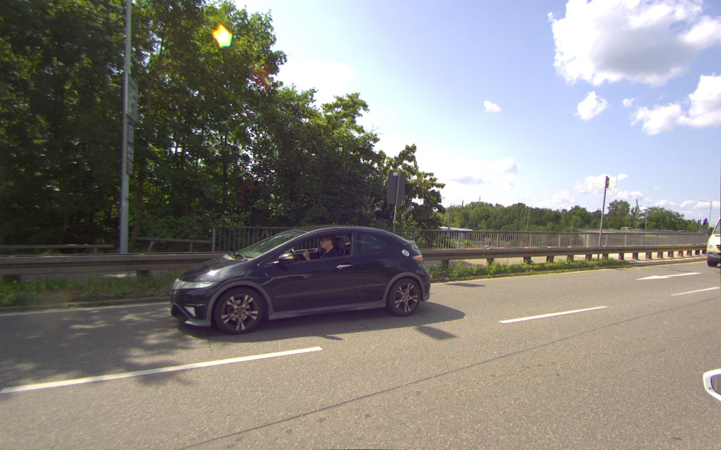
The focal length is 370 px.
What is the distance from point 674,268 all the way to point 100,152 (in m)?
19.9

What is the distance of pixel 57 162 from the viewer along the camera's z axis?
1049cm

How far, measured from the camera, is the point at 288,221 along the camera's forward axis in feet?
43.5

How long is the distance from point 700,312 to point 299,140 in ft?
37.5

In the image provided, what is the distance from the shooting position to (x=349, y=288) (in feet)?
18.4

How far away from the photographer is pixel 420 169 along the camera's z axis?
65.8 feet

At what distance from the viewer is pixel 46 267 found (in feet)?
21.7

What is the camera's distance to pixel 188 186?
38.2 ft

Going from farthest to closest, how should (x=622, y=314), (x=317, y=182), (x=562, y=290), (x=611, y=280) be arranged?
(x=317, y=182) → (x=611, y=280) → (x=562, y=290) → (x=622, y=314)

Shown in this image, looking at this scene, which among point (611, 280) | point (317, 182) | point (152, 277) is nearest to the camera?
point (152, 277)

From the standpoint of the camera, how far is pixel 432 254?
6.49 metres

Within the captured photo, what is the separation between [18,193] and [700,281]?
20315mm

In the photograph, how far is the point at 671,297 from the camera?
822 cm

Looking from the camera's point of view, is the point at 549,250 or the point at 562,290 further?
the point at 549,250

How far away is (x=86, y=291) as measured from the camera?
21.6 feet

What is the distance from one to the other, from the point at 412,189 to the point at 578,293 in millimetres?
10584

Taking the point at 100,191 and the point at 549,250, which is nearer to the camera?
the point at 100,191

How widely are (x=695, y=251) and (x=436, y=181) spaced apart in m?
16.7

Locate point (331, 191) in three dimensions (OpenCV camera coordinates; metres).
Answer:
(-1.13, -1.27, 13.23)

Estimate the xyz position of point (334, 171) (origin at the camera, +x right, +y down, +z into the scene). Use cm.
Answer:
(-99, -186, 1268)

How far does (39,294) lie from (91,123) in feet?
21.8

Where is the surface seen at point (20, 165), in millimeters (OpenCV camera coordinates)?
(-11299, -1978, 12202)

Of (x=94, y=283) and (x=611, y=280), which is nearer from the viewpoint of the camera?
(x=94, y=283)
